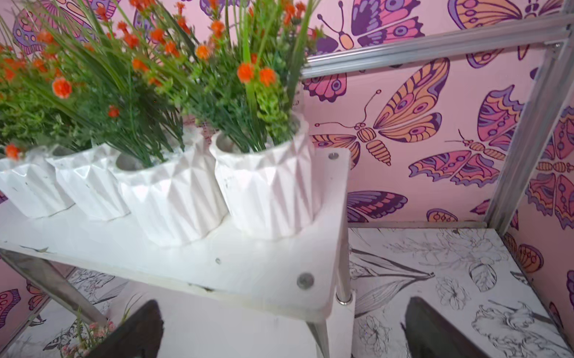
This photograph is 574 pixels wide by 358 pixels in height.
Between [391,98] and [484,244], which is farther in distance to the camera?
[484,244]

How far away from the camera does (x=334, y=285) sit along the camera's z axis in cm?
18.5

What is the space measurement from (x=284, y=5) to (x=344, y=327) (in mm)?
441

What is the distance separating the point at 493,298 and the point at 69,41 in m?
0.683

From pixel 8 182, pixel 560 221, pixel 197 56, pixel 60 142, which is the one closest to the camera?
pixel 197 56

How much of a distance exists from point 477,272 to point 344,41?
507 millimetres

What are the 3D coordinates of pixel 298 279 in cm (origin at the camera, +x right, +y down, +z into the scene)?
(0.8, 7.0, 18.9)

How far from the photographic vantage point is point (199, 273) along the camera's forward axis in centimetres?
20.9

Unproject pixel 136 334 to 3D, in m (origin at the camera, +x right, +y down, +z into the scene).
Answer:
(-0.049, 0.047, 0.080)

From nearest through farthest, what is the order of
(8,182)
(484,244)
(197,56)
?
1. (197,56)
2. (8,182)
3. (484,244)

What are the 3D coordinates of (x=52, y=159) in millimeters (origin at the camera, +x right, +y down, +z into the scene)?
(-241, -19, 248)

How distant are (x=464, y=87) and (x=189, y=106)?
0.509 m

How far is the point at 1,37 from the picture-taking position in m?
0.536

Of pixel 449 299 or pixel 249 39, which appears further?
pixel 449 299

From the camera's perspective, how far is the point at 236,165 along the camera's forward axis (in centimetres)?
18.4

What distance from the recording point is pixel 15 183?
283 mm

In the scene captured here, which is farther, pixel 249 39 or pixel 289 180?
pixel 289 180

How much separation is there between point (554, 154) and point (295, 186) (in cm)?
52.7

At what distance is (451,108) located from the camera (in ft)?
1.600

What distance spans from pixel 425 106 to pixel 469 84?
76mm

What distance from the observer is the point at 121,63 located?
0.532 ft

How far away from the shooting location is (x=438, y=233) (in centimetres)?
60.1

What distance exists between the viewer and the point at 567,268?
43.5 cm
